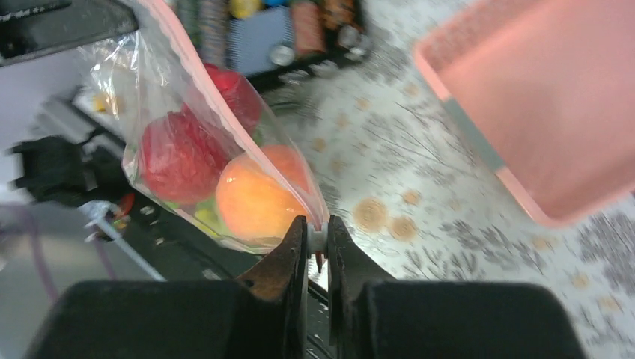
Question: does the camera sit more than 960 millimetres from the surface at (315, 89)
(yes/no)
Answer: no

Question: How far into the scene is the surface at (203, 319), counting from the camera? In millimetres, please. Tell me briefly.
Answer: It's 31 millimetres away.

Question: At what distance from the camera does the surface at (594, 301) appear? In millimetres, please. Tell me briefly.
Answer: Its depth is about 308 millimetres.

Question: How far would I have to move to get from the surface at (594, 301) to the surface at (25, 46) in a straight line? In millimetres, please. Tell me briefly.
Answer: Roughly 501 millimetres.

Question: Work out how far the surface at (550, 54) is from the camera's viewpoint. In millimetres, please. Tell me briefly.
Answer: About 344 millimetres from the camera.

Question: What's the camera depth reading for the surface at (282, 74)? In millimetres, please. Tell me briefly.
Answer: 422 millimetres.

